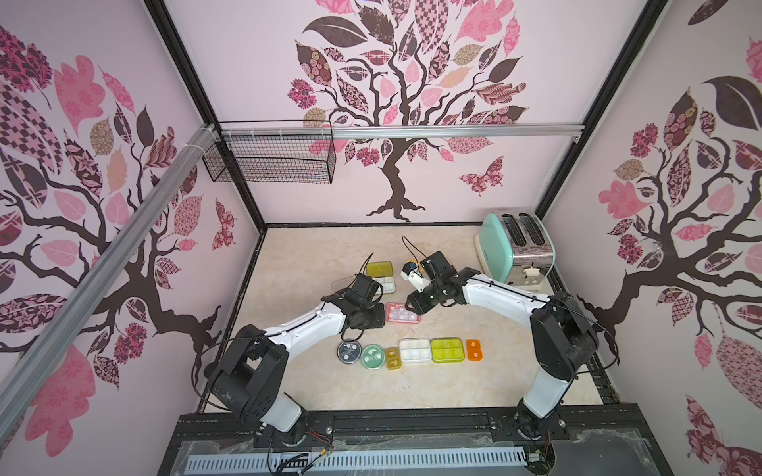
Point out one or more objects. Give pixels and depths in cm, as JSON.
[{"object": "lime green square pillbox", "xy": [443, 350], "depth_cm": 88.1}, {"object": "green round pillbox", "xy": [372, 356], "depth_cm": 86.4}, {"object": "yellow small pillbox", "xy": [394, 361], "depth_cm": 84.5}, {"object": "white square pillbox", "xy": [414, 350], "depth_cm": 87.9}, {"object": "orange two-cell pillbox", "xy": [475, 353], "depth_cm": 86.4}, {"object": "black wire basket", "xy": [293, 158], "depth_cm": 81.2}]
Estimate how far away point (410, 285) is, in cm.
83.7
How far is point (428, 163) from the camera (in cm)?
107.5
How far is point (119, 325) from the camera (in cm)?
60.8
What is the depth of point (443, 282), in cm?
71.7
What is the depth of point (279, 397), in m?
0.544
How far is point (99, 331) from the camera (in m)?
0.563
